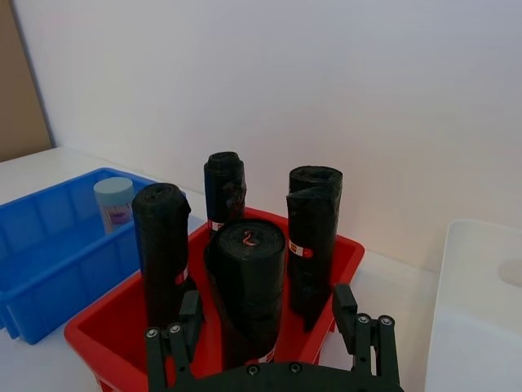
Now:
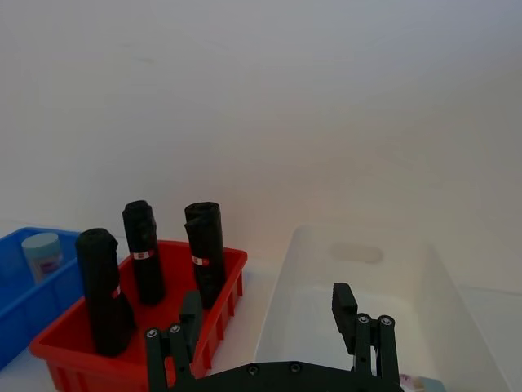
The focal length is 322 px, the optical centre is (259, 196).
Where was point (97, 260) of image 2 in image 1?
[158, 231]
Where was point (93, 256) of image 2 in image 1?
[153, 223]
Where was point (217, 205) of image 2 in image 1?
[339, 173]
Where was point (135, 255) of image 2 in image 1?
[214, 225]
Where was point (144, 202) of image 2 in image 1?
[235, 155]
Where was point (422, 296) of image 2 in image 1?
out of view
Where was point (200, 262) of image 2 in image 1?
[299, 252]
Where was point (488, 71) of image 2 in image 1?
out of view
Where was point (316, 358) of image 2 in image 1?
out of view
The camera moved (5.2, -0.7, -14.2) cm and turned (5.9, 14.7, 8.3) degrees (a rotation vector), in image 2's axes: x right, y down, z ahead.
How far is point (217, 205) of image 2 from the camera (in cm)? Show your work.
In image 1: (339, 173)
Lens distortion: small
With the camera's turn undone = (339, 173) rotated by (-5.9, -14.7, -8.3) degrees = (253, 201)
Parallax in x = 253 − 217 = 36 px
Pixels from centre = 253 − 259 = -6 px
Depth = (focal length × move right − pixels from centre × move ahead) / parallax = (322 × 5.2 − (-6) × (-14.2)) / 36 = (1674.4 − 85.2) / 36 = 1589.2 / 36 = 44.1 cm
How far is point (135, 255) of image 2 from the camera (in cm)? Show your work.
In image 1: (214, 225)
Lens distortion: small
With the camera's turn undone = (214, 225) rotated by (-5.9, -14.7, -8.3) degrees = (131, 275)
Parallax in y = 275 − 255 = 20 px
Pixels from centre = 275 − 196 = 79 px
Depth = (focal length × move down − pixels from centre × move ahead) / parallax = (322 × (-0.7) − 79 × (-14.2)) / 20 = (-225.4 − (-1121.8)) / 20 = 896.4 / 20 = 44.8 cm
